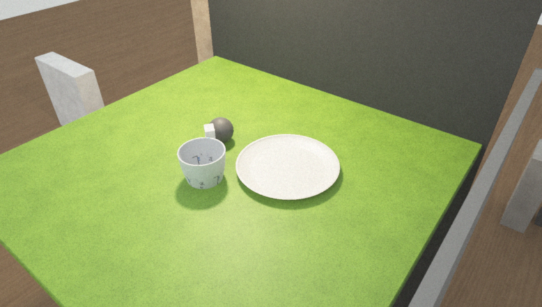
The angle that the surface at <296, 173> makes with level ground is 0 deg.
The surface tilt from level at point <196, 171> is 86 deg.
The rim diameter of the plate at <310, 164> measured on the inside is 23.2 centimetres.
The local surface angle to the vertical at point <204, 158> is 12 deg.
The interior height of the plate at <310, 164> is 1.5 centimetres.
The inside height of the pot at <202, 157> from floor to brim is 7.2 centimetres.
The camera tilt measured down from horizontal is 37 deg.
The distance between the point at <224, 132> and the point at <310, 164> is 22.4 centimetres.
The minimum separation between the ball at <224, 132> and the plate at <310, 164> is 5.1 centimetres.
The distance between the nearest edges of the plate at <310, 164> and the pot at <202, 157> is 2.6 centimetres.
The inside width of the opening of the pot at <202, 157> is 9.9 centimetres.
